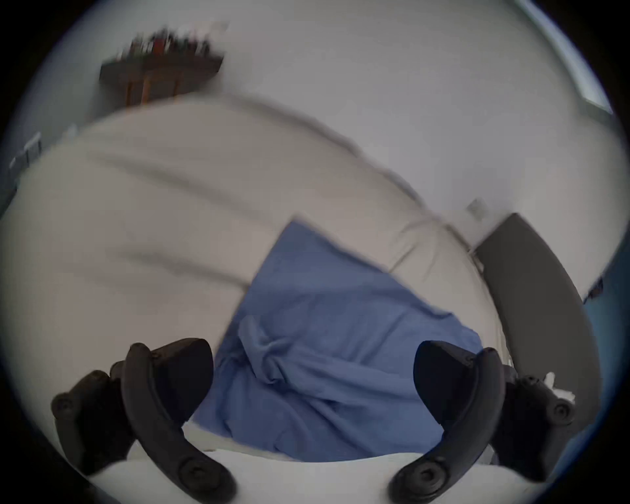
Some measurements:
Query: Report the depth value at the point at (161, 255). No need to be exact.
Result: Somewhere near 19cm.
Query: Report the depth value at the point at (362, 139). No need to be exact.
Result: Somewhere near 93cm.
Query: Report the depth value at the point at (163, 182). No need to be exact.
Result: Somewhere near 26cm.
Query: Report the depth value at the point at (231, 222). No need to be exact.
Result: Somewhere near 29cm.
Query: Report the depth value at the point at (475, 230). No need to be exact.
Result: Somewhere near 103cm.
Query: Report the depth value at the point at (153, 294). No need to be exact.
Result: Somewhere near 16cm.
